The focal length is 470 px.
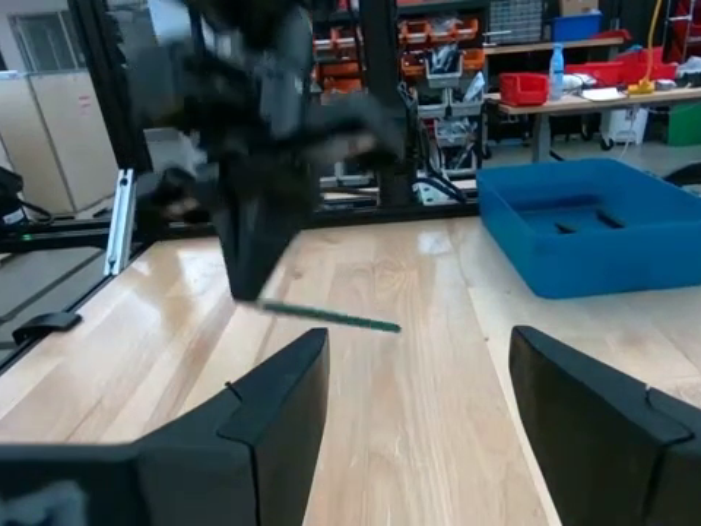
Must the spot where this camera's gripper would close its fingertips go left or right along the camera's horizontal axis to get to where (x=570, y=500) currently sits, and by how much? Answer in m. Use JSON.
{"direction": "right", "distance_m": 0.022}

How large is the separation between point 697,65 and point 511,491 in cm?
277.3

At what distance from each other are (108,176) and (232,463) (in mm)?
4117

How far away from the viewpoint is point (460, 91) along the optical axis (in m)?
2.052

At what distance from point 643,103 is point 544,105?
440 millimetres

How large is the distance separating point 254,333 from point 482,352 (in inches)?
7.91

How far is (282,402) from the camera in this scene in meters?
0.070

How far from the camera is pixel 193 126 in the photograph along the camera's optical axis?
266mm

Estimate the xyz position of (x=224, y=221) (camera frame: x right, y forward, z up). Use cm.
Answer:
(-7.5, 28.5, 2.5)

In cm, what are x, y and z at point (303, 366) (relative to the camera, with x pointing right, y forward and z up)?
(-0.8, 8.4, -1.8)

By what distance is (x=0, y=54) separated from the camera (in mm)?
3932

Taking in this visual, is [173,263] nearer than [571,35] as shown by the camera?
Yes

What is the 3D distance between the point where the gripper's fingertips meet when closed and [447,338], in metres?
0.296

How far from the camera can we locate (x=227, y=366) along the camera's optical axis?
15.47 inches

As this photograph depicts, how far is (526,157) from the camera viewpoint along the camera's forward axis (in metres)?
3.383

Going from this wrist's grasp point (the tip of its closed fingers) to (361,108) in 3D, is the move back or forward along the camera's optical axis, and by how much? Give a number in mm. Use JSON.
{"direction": "forward", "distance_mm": 135}

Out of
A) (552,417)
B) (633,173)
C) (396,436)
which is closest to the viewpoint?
(552,417)

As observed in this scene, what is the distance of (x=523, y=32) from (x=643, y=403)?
3976 millimetres

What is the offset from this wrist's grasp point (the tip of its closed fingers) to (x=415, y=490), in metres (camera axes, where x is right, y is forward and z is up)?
(0.021, 0.154, -0.108)

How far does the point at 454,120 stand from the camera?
2.085 m

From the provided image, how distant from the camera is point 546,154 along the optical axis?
2432 millimetres

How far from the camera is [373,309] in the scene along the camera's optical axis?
0.450m

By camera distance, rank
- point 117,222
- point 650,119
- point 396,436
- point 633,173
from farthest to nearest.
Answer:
1. point 650,119
2. point 117,222
3. point 633,173
4. point 396,436

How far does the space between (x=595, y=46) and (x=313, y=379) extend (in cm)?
415.1

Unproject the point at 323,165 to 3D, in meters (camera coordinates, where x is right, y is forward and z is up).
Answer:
(-0.015, 0.277, 0.056)

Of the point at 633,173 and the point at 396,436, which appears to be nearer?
the point at 396,436
